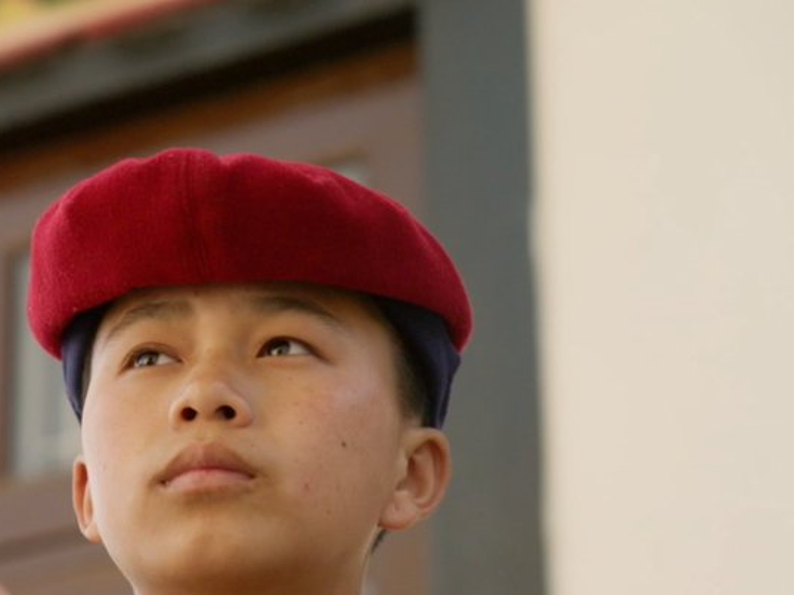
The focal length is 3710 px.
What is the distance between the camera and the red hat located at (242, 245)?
about 1.89 m
